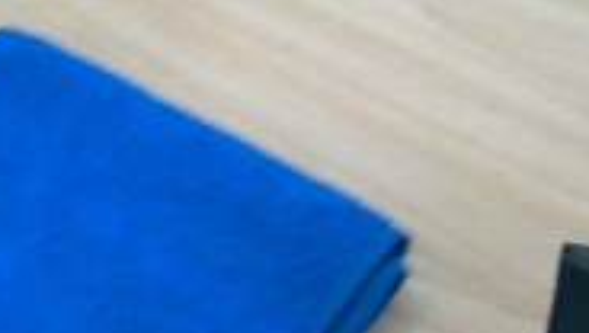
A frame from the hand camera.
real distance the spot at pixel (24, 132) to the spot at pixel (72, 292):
5 centimetres
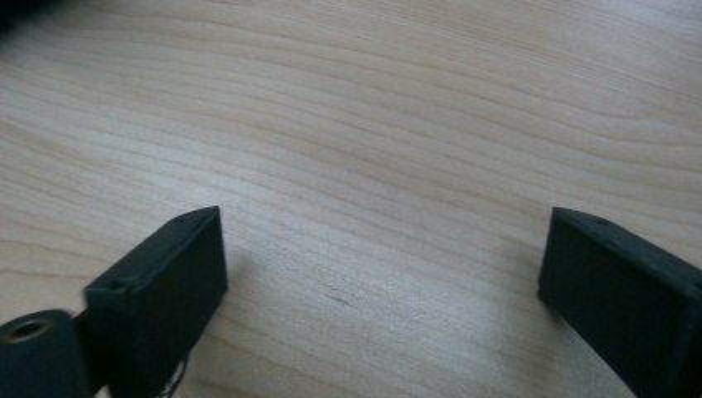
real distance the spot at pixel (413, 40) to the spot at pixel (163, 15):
11 centimetres
